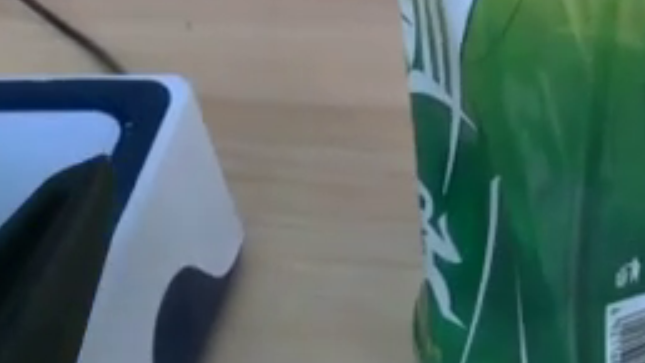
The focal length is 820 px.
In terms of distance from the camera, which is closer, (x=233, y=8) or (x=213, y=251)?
(x=213, y=251)

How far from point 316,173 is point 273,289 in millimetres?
59

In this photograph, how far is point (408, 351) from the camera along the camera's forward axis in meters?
0.232

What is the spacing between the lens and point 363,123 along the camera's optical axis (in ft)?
1.063

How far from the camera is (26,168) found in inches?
9.26

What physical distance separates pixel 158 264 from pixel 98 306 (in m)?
0.029

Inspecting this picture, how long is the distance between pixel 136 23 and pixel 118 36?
13 mm

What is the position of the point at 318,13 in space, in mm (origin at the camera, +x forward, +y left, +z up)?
(400, 1, 81)

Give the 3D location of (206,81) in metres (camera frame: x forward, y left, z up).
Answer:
(0.366, 0.050, 0.044)

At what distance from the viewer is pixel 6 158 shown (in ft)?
0.775

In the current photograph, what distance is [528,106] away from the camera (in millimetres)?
124

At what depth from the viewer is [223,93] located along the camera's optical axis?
356 mm

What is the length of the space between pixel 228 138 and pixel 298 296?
0.312 feet

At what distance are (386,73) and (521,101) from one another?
0.747 feet

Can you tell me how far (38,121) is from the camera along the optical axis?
232 millimetres

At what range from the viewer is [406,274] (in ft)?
0.838

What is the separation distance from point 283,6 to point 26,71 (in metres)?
0.127

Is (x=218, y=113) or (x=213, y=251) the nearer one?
(x=213, y=251)

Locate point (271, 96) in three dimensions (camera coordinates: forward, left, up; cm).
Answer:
(34.9, 2.1, 3.6)

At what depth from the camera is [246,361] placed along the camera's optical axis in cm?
23.7
